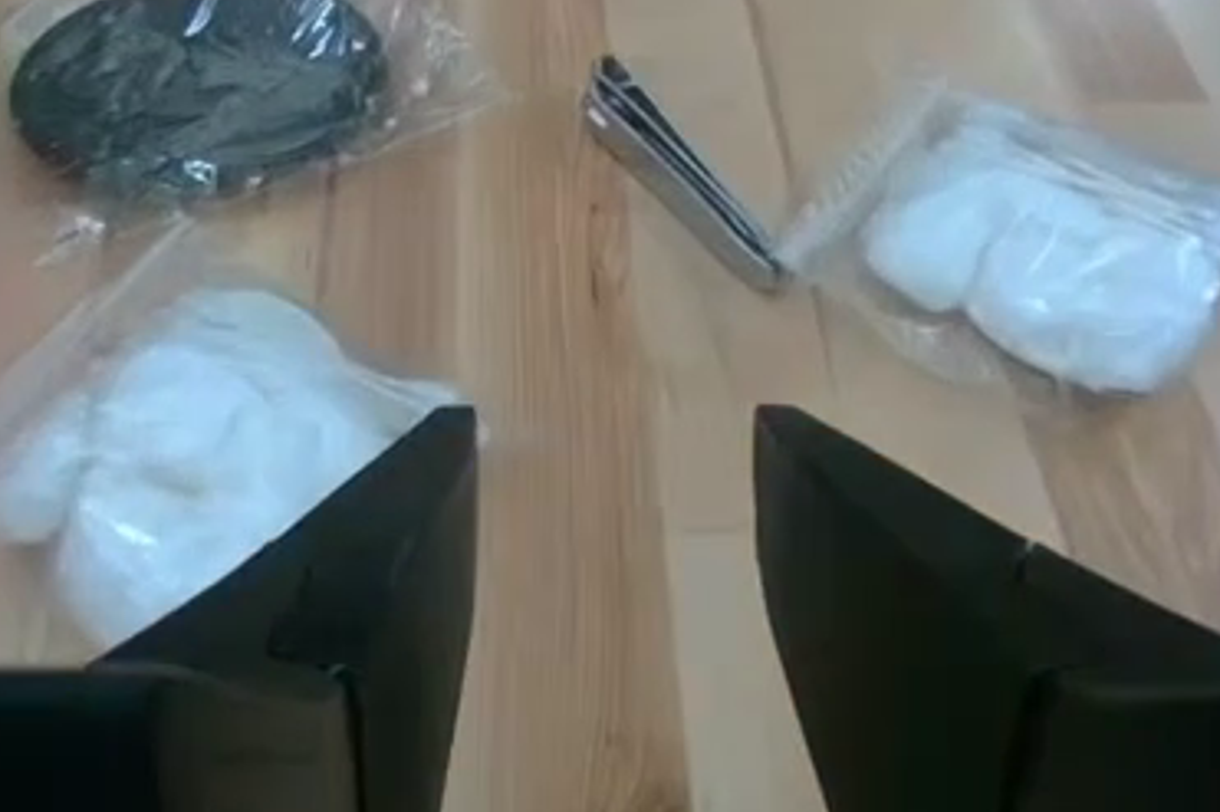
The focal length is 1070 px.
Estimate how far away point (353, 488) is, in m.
0.083
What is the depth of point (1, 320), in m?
0.248
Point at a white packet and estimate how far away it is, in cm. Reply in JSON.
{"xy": [1040, 258], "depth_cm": 24.9}
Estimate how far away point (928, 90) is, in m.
0.309
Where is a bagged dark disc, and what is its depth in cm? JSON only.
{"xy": [202, 87], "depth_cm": 28.5}
